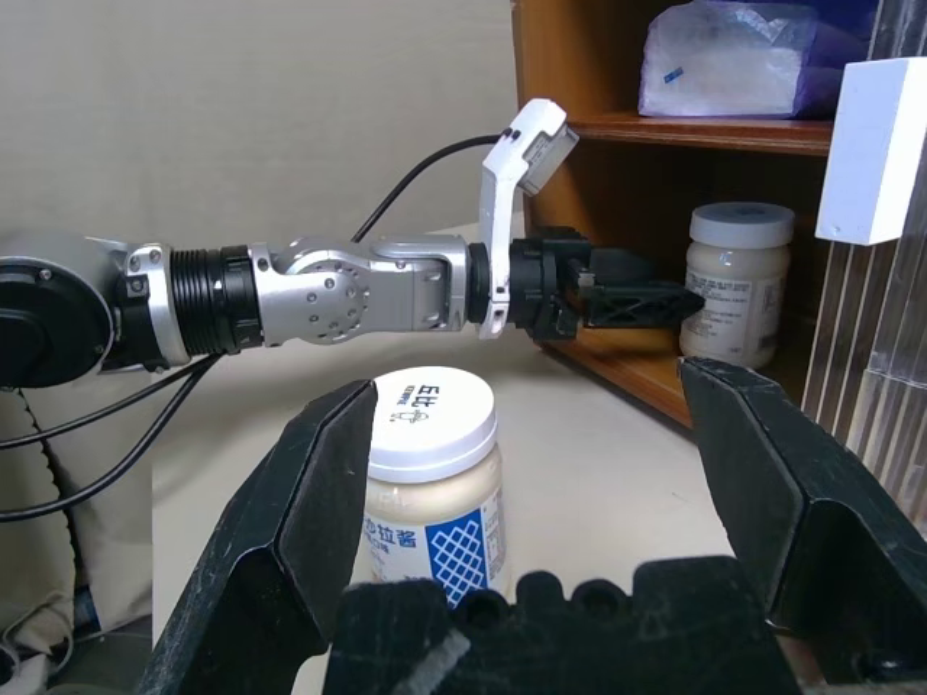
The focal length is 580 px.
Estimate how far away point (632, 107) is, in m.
0.369
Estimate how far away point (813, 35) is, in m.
0.238
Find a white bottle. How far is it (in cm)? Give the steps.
Location: (739, 252)
Edges: (687, 276), (784, 289)
Span in pixels = √((784 - 687)² + (289 - 276)²) = 98 px
True span ≈ 5.0 cm
Depth = focal length × true span / span in pixels = 580 × 5.0 / 98 = 29.6 cm
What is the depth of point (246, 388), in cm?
37.2
